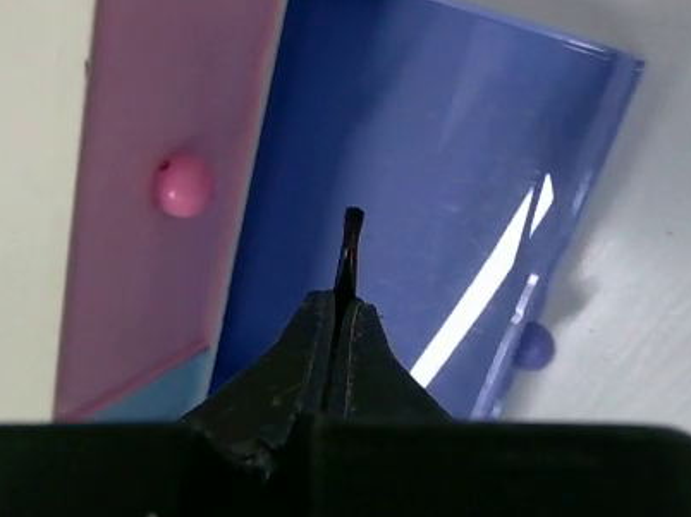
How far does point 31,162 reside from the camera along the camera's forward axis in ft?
0.586

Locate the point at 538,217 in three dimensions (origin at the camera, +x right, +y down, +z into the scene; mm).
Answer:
(80, -17, 277)

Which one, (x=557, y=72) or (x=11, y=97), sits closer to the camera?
(x=11, y=97)

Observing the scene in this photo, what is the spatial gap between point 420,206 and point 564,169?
6.5 centimetres

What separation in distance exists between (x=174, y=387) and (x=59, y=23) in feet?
0.457

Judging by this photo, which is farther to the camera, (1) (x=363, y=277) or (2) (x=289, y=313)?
(2) (x=289, y=313)

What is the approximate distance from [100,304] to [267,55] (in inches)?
3.75

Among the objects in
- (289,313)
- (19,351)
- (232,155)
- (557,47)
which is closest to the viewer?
(19,351)

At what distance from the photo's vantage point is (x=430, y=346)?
315 millimetres

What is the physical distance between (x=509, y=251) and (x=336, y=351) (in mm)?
191

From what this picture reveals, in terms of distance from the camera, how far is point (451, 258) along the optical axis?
29.9 cm

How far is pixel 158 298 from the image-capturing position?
0.733ft

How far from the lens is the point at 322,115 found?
30.9 centimetres

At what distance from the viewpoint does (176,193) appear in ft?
0.661

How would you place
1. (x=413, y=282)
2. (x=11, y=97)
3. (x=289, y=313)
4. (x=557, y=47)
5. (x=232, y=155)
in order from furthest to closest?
1. (x=289, y=313)
2. (x=413, y=282)
3. (x=557, y=47)
4. (x=232, y=155)
5. (x=11, y=97)

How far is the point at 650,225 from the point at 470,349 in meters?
0.096

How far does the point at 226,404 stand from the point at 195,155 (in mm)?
135

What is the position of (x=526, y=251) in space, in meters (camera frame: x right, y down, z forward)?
(0.077, -0.003, 0.283)

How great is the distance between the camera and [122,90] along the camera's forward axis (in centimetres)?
17.5

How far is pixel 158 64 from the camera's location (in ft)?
0.597

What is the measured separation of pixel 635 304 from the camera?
269 mm

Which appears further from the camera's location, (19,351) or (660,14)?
(660,14)

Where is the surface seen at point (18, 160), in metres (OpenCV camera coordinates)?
(-0.087, -0.026, 0.181)
